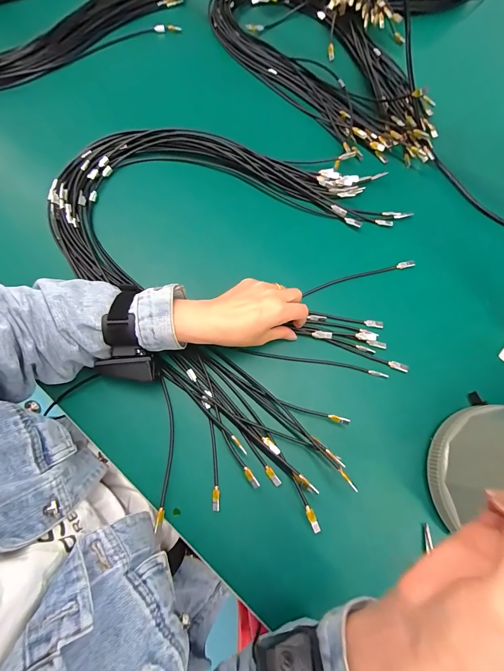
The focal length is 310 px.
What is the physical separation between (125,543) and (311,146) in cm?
80.7

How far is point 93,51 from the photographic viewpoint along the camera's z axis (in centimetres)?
55.9

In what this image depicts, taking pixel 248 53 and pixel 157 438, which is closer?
pixel 157 438

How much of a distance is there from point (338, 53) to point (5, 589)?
82.8 cm

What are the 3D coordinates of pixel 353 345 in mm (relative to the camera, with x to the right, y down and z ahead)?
(131, 13, 398)

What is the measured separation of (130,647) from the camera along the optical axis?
0.207 metres

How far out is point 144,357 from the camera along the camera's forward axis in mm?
345

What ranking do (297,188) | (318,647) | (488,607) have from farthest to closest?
(297,188) > (318,647) > (488,607)

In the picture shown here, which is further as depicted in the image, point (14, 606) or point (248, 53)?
point (248, 53)

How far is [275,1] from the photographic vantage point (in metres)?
0.595

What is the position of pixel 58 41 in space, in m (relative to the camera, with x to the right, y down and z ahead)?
(-0.341, -0.518, 0.545)

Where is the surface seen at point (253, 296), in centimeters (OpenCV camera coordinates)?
(0.2, -4.3, 33.8)

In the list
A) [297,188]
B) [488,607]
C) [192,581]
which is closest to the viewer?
[488,607]

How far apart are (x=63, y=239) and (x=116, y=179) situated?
131 mm

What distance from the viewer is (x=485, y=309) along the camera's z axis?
1.387 ft

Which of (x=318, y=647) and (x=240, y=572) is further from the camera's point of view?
(x=240, y=572)

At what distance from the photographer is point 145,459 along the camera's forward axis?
1.395ft

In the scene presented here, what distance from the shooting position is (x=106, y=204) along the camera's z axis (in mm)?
479

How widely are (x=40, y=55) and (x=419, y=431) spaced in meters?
0.845

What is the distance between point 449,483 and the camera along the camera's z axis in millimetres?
318

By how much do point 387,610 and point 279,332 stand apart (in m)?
0.259

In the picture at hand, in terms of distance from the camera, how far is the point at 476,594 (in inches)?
6.35

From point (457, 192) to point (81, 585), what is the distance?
630 mm
